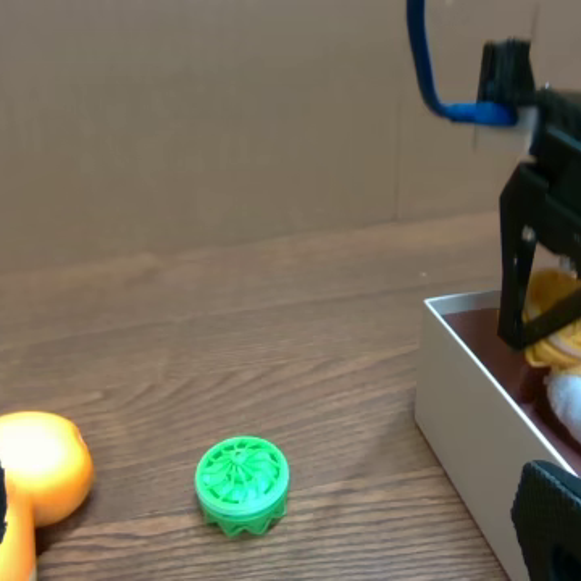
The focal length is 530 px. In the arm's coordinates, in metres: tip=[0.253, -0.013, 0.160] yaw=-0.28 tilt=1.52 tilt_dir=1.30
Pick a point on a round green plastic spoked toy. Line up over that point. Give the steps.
Round green plastic spoked toy: at (241, 468)
Spot straight below the gripper: below the image
Error right in the image ≈ -0.023 m
Error up in the image ≈ 0.138 m
Image right, in the arm's axes = (cos(yaw), sin(yaw)) = (cos(-0.28), sin(-0.28)) = (0.961, -0.276)
Image up, in the arm's axes = (-sin(yaw), cos(yaw)) = (0.276, 0.961)
Move = error right × image right + error up × image up = -0.023 × (0.961, -0.276) + 0.138 × (0.276, 0.961) = (0.016, 0.139) m
Target = tip + move = (0.253, -0.013) + (0.016, 0.139) = (0.269, 0.126) m
Distance to move = √(0.016² + 0.139²) = 0.140 m
Already lined up (within 0.02 m)? 0.140 ≥ 0.02, so no
